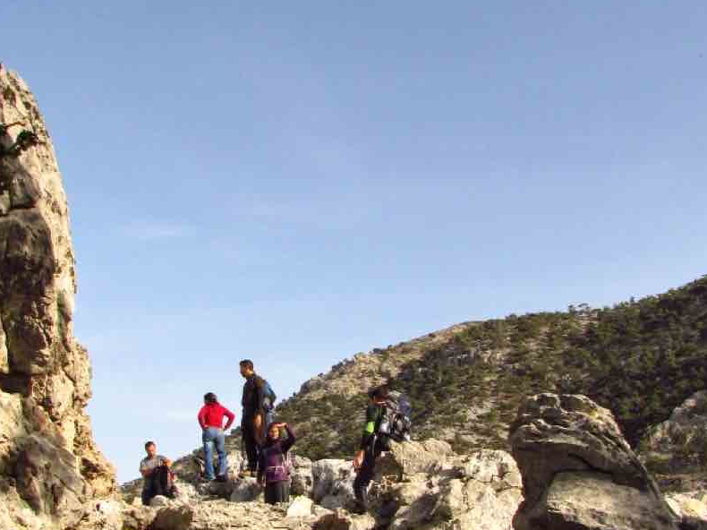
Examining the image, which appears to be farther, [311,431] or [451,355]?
[451,355]

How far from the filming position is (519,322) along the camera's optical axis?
2033 inches

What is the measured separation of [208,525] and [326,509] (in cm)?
321

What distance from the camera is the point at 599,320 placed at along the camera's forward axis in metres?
48.6

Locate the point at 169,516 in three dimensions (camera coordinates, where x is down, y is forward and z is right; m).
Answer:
(3.98, 12.97, -2.93)

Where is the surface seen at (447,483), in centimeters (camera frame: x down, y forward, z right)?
(365, 1388, 156)

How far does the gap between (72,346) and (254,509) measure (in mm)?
4700

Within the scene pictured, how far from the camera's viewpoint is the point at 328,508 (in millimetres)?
16209

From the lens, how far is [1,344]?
1341 cm

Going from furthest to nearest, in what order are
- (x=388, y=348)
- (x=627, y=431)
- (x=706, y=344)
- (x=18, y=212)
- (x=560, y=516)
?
(x=388, y=348)
(x=706, y=344)
(x=627, y=431)
(x=18, y=212)
(x=560, y=516)

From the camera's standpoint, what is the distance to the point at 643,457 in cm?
2446

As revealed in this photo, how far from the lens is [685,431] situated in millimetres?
25065

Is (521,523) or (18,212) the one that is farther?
(18,212)

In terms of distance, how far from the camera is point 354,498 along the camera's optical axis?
1565 cm

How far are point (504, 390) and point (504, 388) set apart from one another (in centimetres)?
45

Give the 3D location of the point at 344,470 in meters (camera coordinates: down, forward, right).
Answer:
(4.38, 17.60, -0.20)

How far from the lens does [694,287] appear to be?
45176 millimetres

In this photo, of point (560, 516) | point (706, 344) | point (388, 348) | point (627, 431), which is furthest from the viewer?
point (388, 348)

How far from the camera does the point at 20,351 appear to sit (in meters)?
13.7

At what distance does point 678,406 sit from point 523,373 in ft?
43.2

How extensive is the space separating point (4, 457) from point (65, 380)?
9.25ft

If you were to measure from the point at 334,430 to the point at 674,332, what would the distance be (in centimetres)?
1672

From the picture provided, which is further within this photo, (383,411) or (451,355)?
(451,355)
